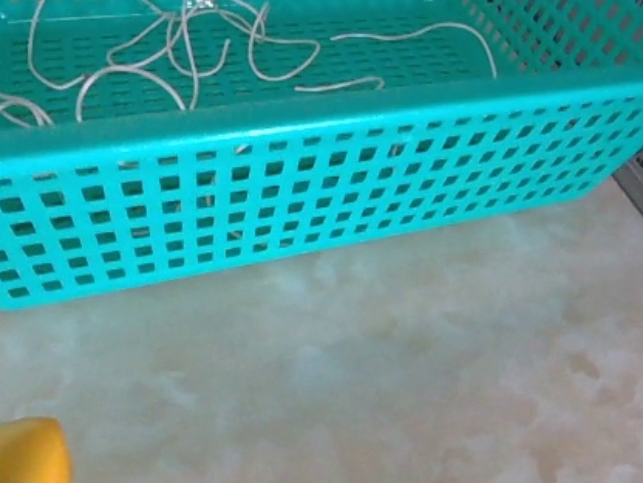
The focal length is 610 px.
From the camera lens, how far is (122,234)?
0.652 feet

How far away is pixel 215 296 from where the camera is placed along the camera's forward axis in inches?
9.68

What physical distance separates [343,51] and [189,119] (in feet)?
0.755

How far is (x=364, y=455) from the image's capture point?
209 millimetres

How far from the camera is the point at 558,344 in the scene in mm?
246

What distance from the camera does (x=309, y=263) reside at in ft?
0.852

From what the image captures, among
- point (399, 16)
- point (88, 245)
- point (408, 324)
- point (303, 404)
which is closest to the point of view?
point (88, 245)

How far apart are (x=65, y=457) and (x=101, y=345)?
0.136 metres

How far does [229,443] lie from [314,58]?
8.95 inches

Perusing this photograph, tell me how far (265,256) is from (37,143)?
11.8 centimetres

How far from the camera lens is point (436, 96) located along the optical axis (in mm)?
168

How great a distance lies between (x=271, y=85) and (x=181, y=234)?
0.487ft

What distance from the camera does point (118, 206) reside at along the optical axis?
0.182 meters

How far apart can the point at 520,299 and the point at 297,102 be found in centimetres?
15.0

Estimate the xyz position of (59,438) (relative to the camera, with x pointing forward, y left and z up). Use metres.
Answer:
(0.095, 0.039, -0.030)

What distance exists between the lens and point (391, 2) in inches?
15.70

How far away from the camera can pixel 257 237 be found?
0.228 meters

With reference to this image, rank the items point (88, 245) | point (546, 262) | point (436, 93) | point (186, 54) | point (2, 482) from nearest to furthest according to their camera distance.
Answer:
point (2, 482) → point (436, 93) → point (88, 245) → point (546, 262) → point (186, 54)

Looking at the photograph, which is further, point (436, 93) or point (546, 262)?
point (546, 262)

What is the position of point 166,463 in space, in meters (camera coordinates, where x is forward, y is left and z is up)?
(0.203, 0.050, -0.072)

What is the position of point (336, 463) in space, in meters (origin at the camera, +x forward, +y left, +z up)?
(0.207, -0.005, -0.075)

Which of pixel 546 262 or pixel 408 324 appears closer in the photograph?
pixel 408 324
